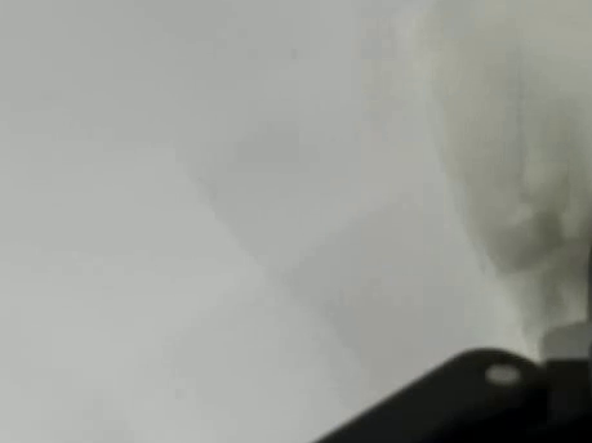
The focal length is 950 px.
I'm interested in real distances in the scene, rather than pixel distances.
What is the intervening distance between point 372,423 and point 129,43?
110 millimetres

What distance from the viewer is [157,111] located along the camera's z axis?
0.645ft

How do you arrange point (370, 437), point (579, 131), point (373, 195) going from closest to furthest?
point (370, 437) < point (579, 131) < point (373, 195)

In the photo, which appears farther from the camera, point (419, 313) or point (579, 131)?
point (419, 313)

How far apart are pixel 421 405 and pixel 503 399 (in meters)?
0.010

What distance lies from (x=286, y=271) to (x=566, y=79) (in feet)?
0.233

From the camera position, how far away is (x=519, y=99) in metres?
0.160

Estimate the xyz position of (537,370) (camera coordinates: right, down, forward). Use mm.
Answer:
(31, 20, 121)

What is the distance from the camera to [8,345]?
0.671 ft

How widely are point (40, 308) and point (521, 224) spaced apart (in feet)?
0.325

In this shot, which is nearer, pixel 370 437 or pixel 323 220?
pixel 370 437

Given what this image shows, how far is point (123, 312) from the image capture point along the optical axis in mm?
201

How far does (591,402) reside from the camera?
0.389ft

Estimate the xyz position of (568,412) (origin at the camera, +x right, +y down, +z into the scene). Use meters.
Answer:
(0.035, 0.025, 0.119)

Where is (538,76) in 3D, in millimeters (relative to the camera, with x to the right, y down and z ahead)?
(42, -25, 159)

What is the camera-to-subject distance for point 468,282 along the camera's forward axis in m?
0.194

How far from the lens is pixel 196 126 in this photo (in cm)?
19.6

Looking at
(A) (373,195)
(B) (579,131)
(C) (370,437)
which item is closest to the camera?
(C) (370,437)

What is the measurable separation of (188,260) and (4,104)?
4.7 centimetres

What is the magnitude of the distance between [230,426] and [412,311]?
0.144 ft

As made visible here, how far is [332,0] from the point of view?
0.191 m

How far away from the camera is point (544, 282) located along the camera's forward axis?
165mm

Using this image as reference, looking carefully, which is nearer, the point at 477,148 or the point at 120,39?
the point at 477,148
